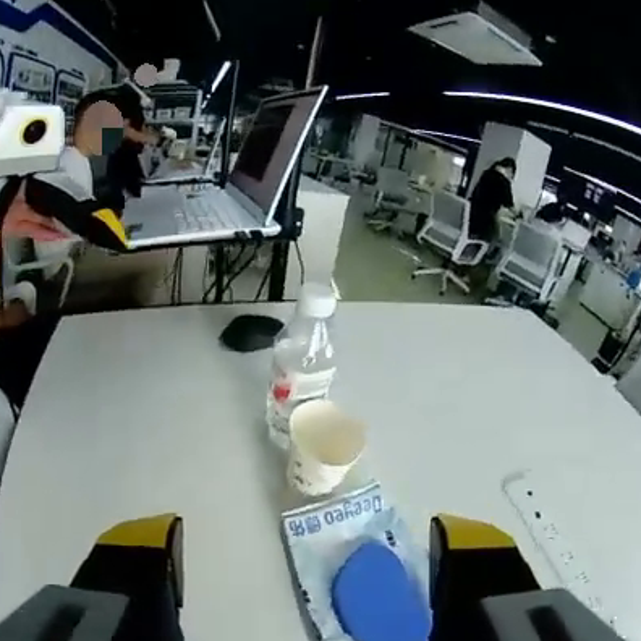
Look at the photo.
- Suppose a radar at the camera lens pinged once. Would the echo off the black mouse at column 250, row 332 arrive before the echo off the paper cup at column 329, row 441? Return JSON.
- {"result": "no"}
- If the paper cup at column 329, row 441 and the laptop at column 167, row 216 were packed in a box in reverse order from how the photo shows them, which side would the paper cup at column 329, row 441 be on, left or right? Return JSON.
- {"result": "left"}
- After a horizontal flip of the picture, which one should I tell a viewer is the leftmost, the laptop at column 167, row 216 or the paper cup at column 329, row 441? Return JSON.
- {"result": "the paper cup"}
